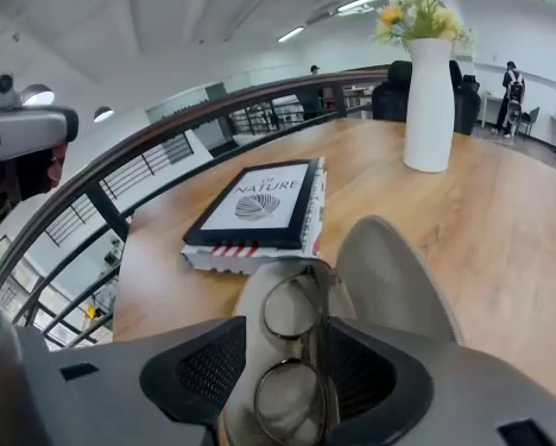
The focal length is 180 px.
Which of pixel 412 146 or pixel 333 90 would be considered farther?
pixel 333 90

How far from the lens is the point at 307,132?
2.367ft

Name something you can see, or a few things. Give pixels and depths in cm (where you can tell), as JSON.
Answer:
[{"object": "wooden desk", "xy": [507, 219]}, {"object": "book", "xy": [259, 202], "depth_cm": 24.4}, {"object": "open glasses case", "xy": [392, 270]}]

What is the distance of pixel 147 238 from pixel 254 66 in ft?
23.597

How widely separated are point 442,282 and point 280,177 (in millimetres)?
259

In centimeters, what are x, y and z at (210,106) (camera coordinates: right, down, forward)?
(-27.1, -46.1, 63.2)

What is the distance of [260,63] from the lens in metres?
5.078

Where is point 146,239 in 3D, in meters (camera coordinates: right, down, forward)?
(-0.295, 0.035, 0.359)

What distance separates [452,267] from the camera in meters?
0.136

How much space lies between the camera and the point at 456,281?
0.124m

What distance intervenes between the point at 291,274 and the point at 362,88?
6.706 metres

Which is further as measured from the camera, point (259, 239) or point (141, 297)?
point (141, 297)

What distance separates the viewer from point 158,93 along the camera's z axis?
4.355 metres

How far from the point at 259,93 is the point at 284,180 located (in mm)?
658

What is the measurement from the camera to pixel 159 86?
4242 mm

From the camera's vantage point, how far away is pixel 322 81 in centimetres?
80.5

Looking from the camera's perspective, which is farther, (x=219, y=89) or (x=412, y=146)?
(x=219, y=89)

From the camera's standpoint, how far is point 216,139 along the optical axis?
6.536 metres
